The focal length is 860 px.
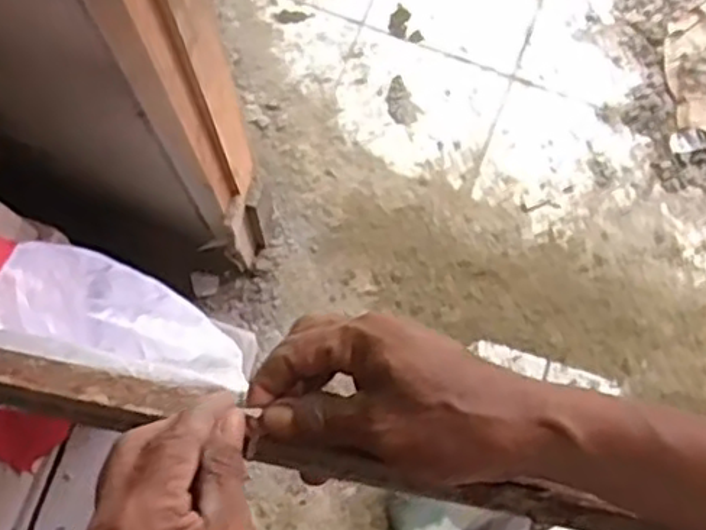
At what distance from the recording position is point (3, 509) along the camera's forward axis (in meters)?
1.05

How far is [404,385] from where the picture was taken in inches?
15.21

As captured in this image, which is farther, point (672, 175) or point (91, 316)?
point (672, 175)

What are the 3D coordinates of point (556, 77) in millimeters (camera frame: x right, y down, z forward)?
(364, -336, 1549)

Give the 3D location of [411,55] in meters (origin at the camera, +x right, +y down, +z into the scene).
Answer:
(0.106, -0.379, 1.554)

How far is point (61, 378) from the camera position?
0.44 m

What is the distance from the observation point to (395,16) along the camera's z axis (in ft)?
5.18

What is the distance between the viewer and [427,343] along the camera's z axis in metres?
0.40

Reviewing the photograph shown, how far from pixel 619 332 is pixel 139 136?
0.88 m

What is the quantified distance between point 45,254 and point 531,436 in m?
0.57

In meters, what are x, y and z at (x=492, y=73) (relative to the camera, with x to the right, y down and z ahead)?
(0.250, -0.344, 1.544)

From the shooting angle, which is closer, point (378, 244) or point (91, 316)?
point (91, 316)

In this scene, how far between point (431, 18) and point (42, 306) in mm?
1058

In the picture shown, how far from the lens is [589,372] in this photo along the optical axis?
4.598ft

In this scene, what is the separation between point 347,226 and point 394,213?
0.08 meters

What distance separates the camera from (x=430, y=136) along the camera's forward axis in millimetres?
1521

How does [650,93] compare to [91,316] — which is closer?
[91,316]

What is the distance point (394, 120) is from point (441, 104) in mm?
94

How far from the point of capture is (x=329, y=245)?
1450 mm

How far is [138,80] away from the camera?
744 millimetres

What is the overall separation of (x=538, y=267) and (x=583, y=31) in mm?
450
